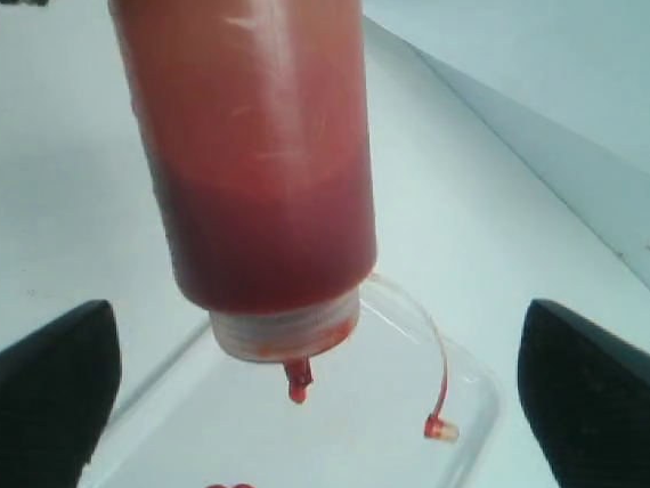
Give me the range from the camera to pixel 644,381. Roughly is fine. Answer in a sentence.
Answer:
I'd say 8 centimeters.
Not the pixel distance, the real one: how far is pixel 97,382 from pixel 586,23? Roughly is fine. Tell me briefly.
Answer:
Close to 43 centimeters.
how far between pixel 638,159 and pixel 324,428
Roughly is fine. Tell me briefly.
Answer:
Estimated: 28 centimeters.
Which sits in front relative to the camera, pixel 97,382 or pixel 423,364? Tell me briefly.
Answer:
Pixel 97,382.
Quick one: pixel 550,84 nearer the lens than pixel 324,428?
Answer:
No
